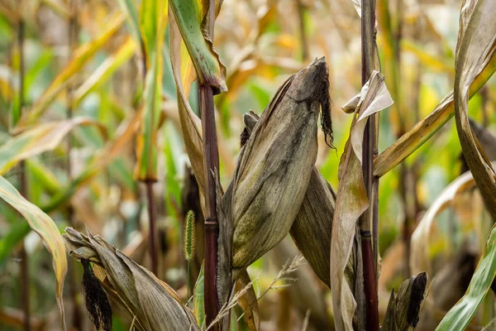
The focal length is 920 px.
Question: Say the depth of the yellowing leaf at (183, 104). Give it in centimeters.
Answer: 100.5 cm

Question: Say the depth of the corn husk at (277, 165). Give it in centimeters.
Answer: 95.1 cm

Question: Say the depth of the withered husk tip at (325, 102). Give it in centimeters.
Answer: 97.0 cm

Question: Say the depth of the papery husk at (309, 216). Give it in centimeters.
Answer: 100.0 cm

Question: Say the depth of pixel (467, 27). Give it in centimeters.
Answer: 99.1 cm

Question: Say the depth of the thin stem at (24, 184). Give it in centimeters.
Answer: 171.3 cm

